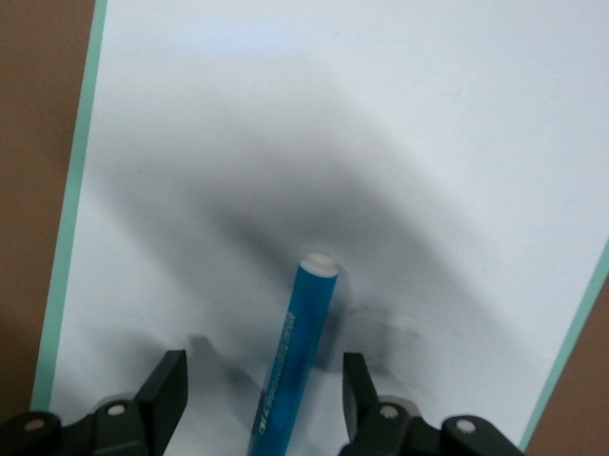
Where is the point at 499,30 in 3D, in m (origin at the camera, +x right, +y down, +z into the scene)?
(0.071, -0.072, 0.148)

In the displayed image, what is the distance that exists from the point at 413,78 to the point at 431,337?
0.343 feet

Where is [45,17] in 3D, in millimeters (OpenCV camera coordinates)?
(-100, -81, 153)

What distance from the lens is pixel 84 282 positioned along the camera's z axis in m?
0.17

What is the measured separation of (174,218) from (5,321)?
0.311 ft

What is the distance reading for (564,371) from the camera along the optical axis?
6.89 inches

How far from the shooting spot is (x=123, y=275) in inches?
6.75

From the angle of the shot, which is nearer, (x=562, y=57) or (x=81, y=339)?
(x=562, y=57)

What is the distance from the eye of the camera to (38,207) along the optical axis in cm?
16.8

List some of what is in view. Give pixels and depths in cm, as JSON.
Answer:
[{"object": "marker", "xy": [290, 365], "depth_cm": 16.2}]

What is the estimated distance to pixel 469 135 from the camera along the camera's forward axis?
155mm

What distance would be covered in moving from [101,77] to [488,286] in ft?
0.57

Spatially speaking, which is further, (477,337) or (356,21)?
(477,337)

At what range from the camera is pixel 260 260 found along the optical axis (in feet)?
0.55

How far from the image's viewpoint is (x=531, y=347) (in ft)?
0.56

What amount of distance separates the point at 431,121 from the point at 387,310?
0.08 metres

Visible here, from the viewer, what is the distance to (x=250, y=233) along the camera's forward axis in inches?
6.52

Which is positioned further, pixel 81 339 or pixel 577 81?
pixel 81 339
